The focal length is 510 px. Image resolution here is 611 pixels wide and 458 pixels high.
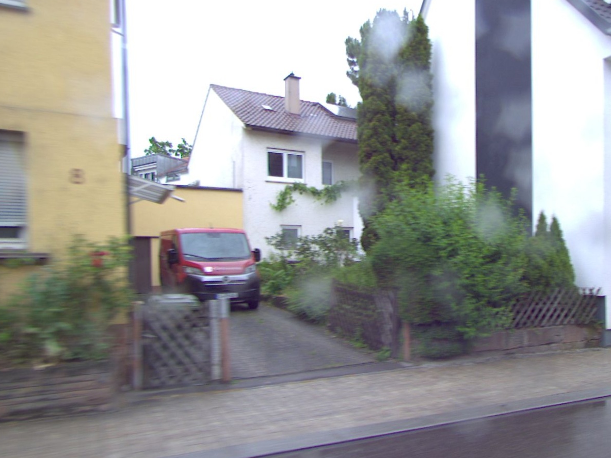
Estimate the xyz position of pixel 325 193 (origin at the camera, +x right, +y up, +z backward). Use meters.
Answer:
(0.92, 1.48, -22.63)

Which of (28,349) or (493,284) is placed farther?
(493,284)

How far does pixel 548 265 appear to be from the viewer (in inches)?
342

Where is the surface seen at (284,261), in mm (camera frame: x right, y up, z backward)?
(-647, -1031, -16795)

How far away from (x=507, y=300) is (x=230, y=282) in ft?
23.3

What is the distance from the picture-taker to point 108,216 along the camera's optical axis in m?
6.35

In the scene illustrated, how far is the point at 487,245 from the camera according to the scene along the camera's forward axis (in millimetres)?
7860

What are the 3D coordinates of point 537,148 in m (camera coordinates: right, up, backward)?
(5.15, 1.72, -10.83)

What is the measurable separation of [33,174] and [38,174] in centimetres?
4

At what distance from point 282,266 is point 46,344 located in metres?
11.4

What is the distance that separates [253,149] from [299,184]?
2300 mm

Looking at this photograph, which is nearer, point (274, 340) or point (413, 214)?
point (413, 214)

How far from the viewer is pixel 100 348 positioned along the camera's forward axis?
19.2 feet

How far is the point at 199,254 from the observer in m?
13.0

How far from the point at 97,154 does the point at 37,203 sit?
2.70ft

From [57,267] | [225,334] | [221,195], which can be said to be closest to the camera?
[57,267]

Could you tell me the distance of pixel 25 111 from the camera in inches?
243

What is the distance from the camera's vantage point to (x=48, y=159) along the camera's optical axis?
6175 millimetres

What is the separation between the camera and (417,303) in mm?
7560

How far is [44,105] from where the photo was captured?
627cm

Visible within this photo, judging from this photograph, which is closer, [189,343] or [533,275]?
[189,343]

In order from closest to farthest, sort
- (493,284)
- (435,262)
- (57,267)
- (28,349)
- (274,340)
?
(28,349) → (57,267) → (435,262) → (493,284) → (274,340)

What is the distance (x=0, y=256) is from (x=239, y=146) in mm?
15694
